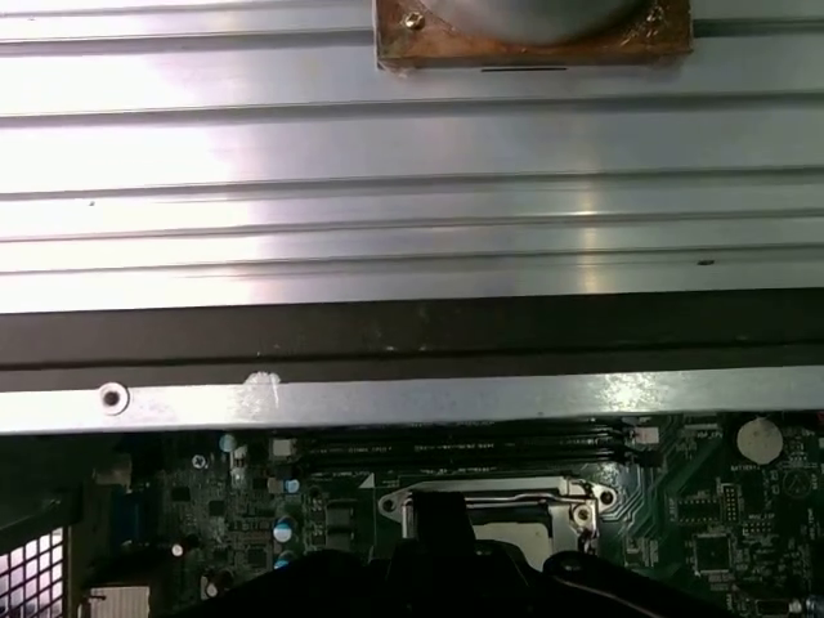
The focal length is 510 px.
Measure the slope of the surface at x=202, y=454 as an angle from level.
8 deg

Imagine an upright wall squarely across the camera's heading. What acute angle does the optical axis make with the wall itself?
2 deg

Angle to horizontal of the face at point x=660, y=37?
4 deg

